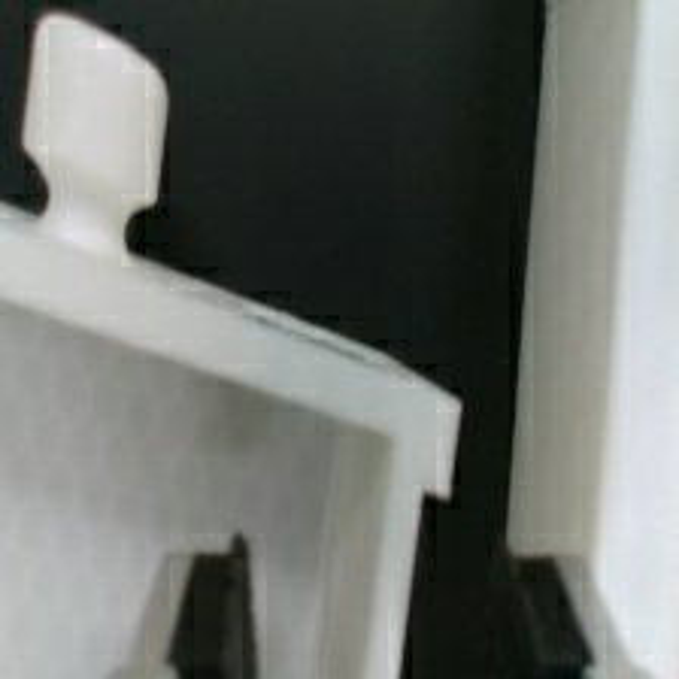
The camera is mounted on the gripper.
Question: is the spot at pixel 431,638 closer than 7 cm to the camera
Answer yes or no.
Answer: No

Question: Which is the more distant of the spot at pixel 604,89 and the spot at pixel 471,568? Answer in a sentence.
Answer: Between the spot at pixel 471,568 and the spot at pixel 604,89, the one that lies farther from the camera is the spot at pixel 471,568.

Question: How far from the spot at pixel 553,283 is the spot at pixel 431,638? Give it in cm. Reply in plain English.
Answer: Straight-line distance, the spot at pixel 431,638 to the spot at pixel 553,283: 5.3 cm.

